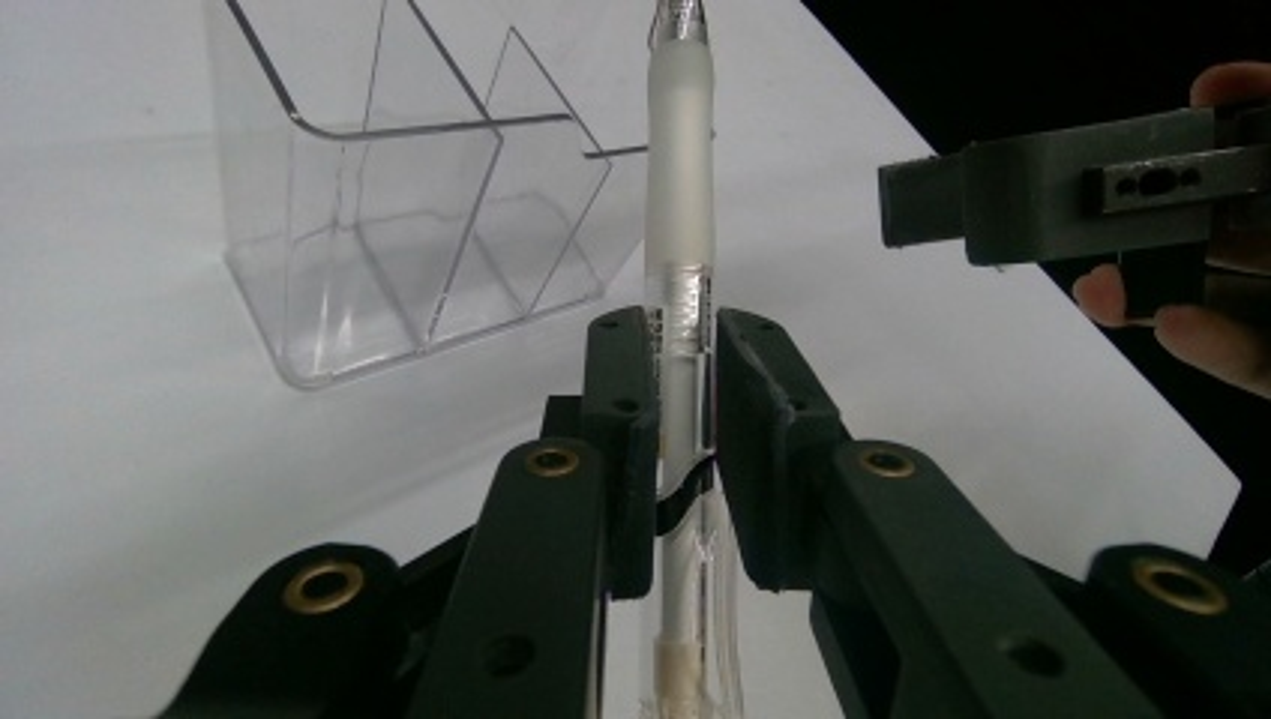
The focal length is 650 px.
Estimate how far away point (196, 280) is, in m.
0.198
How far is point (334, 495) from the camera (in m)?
0.183
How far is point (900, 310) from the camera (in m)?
0.360
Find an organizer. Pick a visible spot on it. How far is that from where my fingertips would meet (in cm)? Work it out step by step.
Where the fingertips would meet: pixel (693, 371), depth ≈ 11.2 cm
Organizer: pixel (412, 187), depth ≈ 14.1 cm
Ahead = object depth − fingertip depth = 14.1 − 11.2 = 2.9 cm
Right of the fingertips ≈ -5.8 cm
Down from the fingertips ≈ -4.0 cm
Distance = √(ahead² + right² + down²) = √(2.9² + (-5.8)² + (-4.0)²) = 7.6 cm
